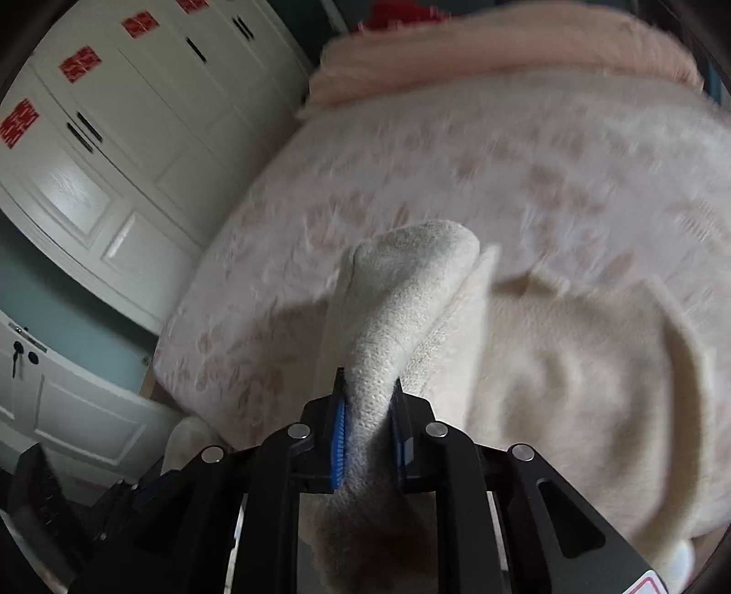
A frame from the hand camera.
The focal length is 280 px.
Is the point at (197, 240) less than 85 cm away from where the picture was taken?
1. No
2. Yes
1. No

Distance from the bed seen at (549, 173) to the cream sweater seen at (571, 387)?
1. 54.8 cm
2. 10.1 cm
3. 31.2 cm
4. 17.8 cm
3. 31.2 cm

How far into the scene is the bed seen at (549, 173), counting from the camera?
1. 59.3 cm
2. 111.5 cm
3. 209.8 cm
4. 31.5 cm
4. 31.5 cm

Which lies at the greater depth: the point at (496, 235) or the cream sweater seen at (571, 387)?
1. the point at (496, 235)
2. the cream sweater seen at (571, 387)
1. the point at (496, 235)

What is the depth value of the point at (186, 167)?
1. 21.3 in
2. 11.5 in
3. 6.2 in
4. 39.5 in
4. 39.5 in

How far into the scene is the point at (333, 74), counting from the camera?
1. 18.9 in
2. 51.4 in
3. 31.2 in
3. 31.2 in

